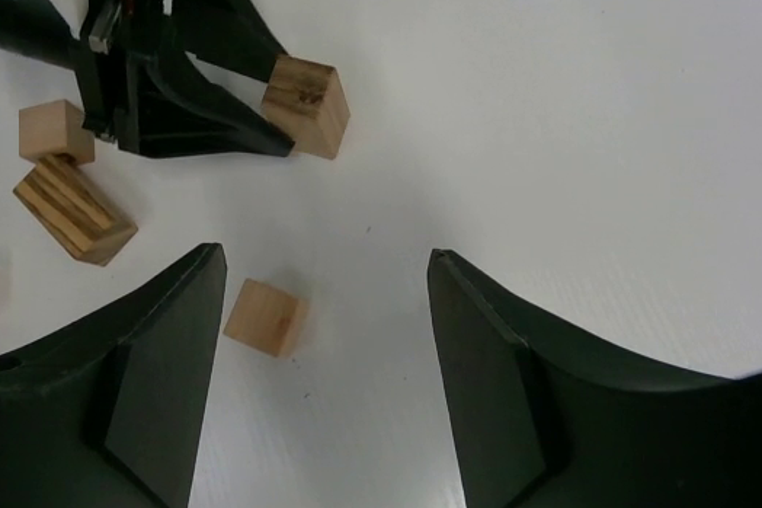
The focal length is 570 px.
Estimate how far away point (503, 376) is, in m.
0.08
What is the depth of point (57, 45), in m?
0.23
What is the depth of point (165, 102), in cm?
26.3
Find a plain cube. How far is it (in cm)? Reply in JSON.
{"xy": [48, 125], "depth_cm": 32.0}
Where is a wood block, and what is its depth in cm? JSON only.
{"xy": [303, 99], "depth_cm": 27.0}
